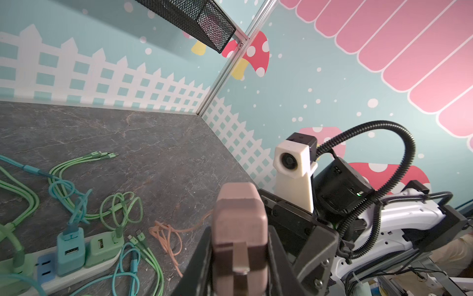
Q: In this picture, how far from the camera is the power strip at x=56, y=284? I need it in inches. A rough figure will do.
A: 9 in.
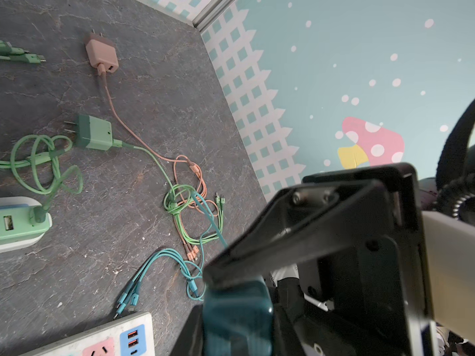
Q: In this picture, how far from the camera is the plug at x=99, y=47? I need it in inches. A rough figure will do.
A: 15 in.
